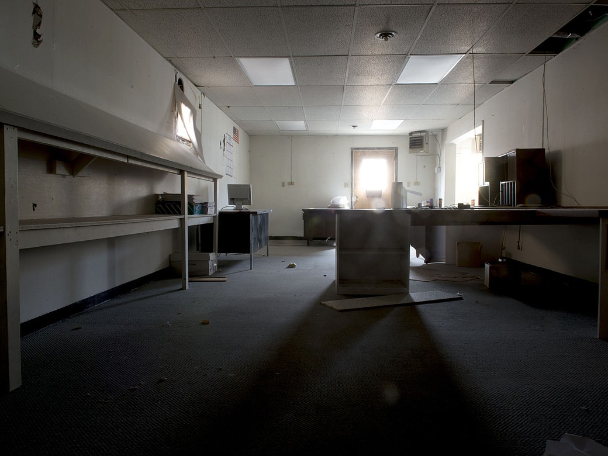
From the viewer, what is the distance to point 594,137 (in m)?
2.91

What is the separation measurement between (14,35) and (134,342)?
1.87 metres

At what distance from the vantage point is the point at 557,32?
3070 millimetres

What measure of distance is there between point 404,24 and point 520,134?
2287 millimetres

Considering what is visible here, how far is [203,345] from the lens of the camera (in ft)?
5.77

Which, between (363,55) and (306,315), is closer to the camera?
(306,315)

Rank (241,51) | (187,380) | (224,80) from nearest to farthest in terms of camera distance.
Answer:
1. (187,380)
2. (241,51)
3. (224,80)

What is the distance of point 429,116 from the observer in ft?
19.3

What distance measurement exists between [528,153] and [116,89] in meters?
4.21

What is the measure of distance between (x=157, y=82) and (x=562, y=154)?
4374 mm

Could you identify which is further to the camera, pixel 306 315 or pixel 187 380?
pixel 306 315

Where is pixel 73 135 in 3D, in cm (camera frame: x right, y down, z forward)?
(-110, -44, 149)

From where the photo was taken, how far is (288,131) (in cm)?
708

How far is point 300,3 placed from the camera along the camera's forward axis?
2610mm

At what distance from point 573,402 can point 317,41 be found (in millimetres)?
3391

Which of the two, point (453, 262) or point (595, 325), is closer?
point (595, 325)

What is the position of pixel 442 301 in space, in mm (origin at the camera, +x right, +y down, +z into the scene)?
(1162, 620, 2634)

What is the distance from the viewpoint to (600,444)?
98 cm

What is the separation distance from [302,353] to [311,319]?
1.79ft

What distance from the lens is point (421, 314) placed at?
232cm

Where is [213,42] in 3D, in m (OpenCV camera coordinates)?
(-0.92, -1.90, 3.20)

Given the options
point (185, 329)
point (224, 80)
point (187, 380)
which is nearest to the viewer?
point (187, 380)

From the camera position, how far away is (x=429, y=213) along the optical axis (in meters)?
2.33
